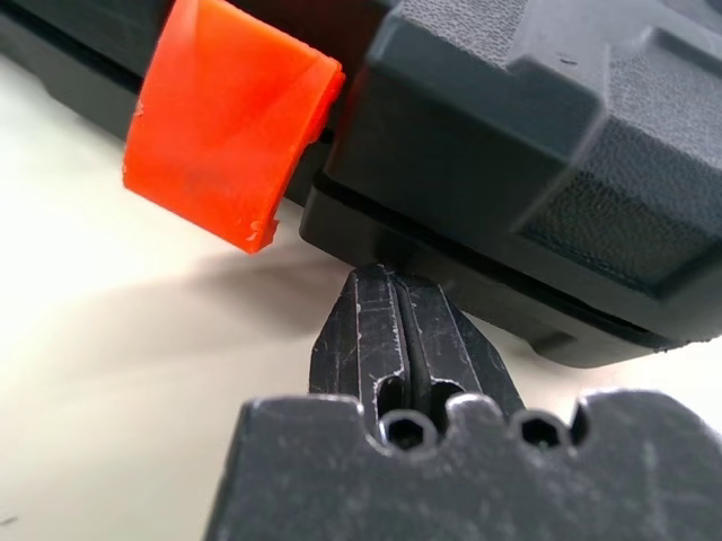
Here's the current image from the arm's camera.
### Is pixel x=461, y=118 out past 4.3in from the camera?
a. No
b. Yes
a.

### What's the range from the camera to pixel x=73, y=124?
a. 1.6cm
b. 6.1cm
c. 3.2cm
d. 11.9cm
d.

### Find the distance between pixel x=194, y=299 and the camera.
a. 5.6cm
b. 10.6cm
b.

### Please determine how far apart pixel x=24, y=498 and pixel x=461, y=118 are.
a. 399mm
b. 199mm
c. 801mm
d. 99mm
d.

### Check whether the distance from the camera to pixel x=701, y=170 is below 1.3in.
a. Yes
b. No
b.

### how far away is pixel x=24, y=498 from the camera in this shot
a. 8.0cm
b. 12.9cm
a.

